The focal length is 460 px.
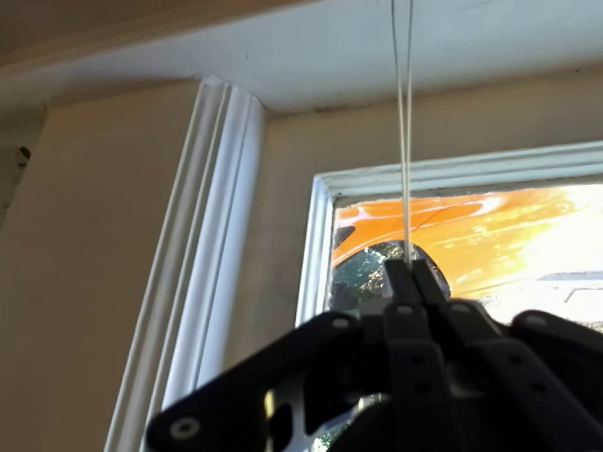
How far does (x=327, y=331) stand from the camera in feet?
0.378

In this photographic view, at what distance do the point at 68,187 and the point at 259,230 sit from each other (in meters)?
0.124

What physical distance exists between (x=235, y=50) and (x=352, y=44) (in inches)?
2.67

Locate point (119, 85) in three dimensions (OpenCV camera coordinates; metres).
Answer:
(-0.118, -0.092, 0.309)

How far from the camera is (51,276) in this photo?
275 millimetres

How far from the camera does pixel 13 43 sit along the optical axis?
0.383 metres

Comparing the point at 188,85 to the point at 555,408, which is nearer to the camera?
the point at 555,408

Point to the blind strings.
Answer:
(404, 141)

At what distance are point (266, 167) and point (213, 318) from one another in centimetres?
10.7

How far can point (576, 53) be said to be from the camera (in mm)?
238

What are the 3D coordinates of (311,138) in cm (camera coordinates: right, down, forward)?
(0.7, -5.8, 30.4)

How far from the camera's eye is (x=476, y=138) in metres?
0.259

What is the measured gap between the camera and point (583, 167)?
0.244 meters

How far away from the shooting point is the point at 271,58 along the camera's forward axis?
0.885 feet

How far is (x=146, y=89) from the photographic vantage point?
12.09 inches

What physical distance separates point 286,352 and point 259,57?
0.207m

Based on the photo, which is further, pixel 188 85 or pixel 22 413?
pixel 188 85
